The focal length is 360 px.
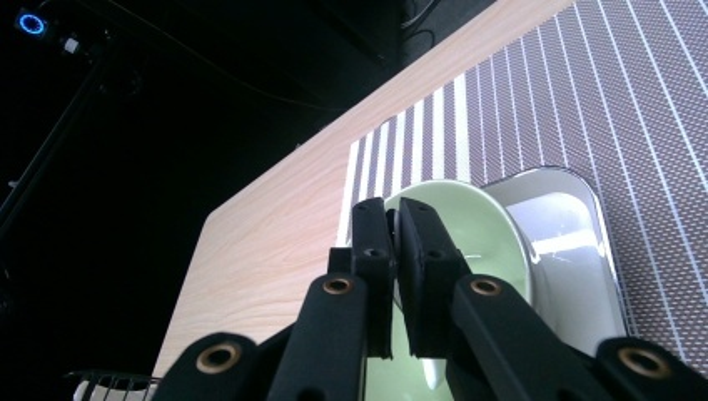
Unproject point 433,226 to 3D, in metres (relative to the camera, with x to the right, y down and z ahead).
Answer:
(0.020, 0.006, 0.089)

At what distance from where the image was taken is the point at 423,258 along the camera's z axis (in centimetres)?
7.6

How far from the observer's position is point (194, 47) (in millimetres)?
1413

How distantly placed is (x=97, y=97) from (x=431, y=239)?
4.951ft

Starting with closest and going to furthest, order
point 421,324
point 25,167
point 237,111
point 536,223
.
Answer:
point 421,324, point 536,223, point 25,167, point 237,111

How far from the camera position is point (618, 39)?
216 millimetres

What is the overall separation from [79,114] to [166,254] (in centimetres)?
53.5

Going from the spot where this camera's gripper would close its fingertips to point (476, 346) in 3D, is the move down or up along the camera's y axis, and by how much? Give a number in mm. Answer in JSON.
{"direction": "down", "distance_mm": 18}

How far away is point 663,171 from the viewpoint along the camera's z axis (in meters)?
0.17

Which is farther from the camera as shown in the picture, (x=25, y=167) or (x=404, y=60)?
(x=404, y=60)

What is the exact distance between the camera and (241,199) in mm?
656

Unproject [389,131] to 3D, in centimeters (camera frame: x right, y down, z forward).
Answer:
(3.7, -7.0, 36.9)

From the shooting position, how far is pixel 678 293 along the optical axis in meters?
0.15

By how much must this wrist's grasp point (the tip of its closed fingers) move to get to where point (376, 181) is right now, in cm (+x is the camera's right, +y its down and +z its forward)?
(1.3, -2.5, 23.7)

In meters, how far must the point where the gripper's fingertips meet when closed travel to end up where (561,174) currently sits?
0.13

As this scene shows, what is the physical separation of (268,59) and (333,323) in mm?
1597

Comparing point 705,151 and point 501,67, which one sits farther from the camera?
point 501,67

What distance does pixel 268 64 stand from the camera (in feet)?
4.96

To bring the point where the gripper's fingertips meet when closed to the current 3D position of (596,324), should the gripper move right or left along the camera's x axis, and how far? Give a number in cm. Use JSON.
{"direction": "right", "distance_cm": 10.2}

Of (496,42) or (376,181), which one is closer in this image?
(496,42)

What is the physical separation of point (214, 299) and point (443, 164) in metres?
0.43

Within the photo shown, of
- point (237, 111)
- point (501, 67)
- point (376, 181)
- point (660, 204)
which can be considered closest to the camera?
point (660, 204)

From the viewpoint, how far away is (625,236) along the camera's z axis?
0.566ft

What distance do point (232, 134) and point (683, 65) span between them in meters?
1.60

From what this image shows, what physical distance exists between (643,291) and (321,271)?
259 mm

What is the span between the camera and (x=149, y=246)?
1.25 metres

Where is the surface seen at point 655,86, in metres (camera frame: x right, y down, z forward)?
(0.159, -0.060, 0.189)
